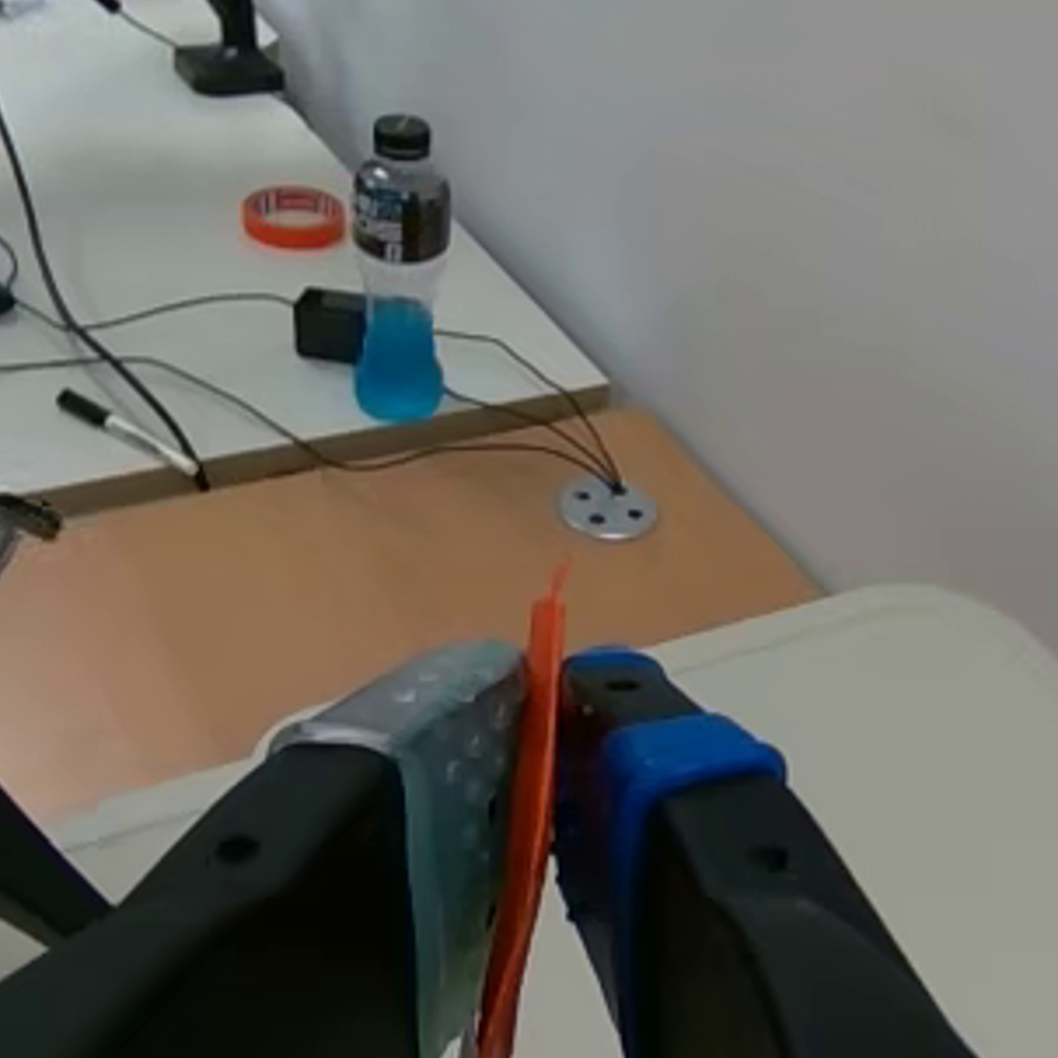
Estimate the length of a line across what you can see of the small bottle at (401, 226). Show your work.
True size ≈ 22.4 cm
Edges: (401, 116), (401, 420)
Size in pixels = 420 − 116 = 304 px
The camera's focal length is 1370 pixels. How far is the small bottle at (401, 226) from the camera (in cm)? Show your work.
Distance from the camera = focal length × true size ÷ size in pixels = 1370 × 22.4 ÷ 304 = 100.9 cm
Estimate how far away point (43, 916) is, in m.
0.273
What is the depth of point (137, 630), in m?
0.857
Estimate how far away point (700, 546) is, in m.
0.998
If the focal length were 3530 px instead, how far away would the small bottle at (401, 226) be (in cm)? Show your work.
Distance from the camera = focal length × true size ÷ size in pixels = 3530 × 22.4 ÷ 304 = 260.1 cm
